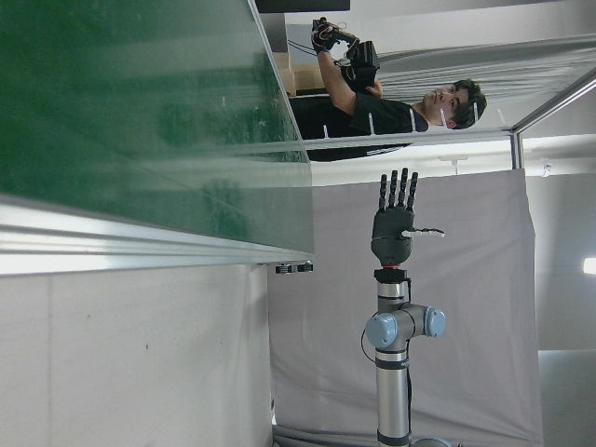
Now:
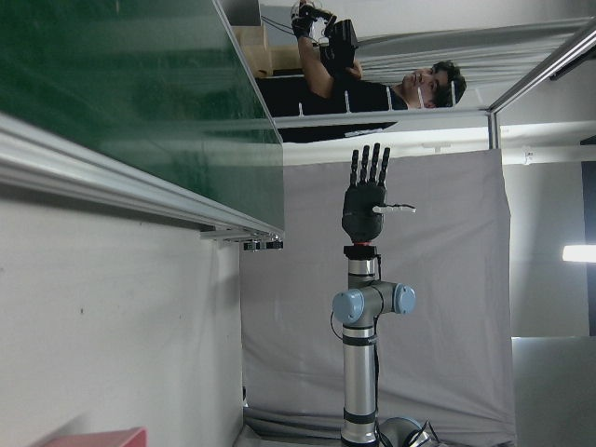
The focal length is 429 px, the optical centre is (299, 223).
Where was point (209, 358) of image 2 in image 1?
[244, 380]
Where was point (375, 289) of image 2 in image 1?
[407, 312]
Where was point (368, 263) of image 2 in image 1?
[398, 286]
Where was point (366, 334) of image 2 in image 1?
[399, 358]
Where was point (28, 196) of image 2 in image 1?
hidden
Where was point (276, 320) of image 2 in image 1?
[303, 339]
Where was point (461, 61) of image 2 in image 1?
[481, 76]
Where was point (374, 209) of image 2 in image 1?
[404, 233]
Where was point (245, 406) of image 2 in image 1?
[274, 424]
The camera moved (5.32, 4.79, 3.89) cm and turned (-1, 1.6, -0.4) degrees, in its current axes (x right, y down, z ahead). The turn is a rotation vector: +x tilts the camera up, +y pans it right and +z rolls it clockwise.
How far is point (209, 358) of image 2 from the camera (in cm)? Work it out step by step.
In image 1: (244, 380)
Lens distortion: small
With the camera's turn undone = (244, 380) rotated by (1, -1.6, 0.4) degrees = (231, 372)
Shift in x = 231 - 209 = 22 px
Pixels from centre = 231 - 299 = -68 px
Depth = (focal length * move right - pixels from centre * move ahead) / shift = (429 * 5.32 - (-68) * 3.89) / 22 = (2282.28 - (-264.52)) / 22 = 2546.8 / 22 = 115.8 cm
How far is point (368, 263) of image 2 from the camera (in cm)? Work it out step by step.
In image 1: (398, 286)
Lens distortion: small
With the camera's turn undone = (398, 286) rotated by (1, -1.6, 0.4) degrees = (385, 279)
Shift in x = 385 - 368 = 17 px
Pixels from centre = 385 - 299 = 86 px
Depth = (focal length * move right - pixels from centre * move ahead) / shift = (429 * 5.32 - 86 * 3.89) / 17 = (2282.28 - 334.54) / 17 = 1947.74 / 17 = 114.6 cm
